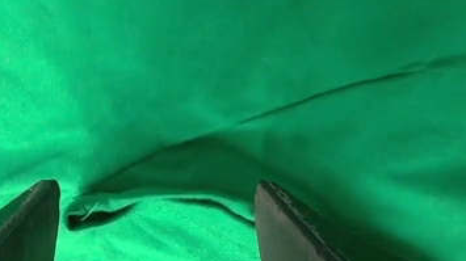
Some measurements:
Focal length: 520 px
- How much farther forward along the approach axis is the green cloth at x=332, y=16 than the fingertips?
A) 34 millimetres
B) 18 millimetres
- B)
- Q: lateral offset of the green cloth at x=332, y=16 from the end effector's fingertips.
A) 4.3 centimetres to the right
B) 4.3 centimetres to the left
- A)
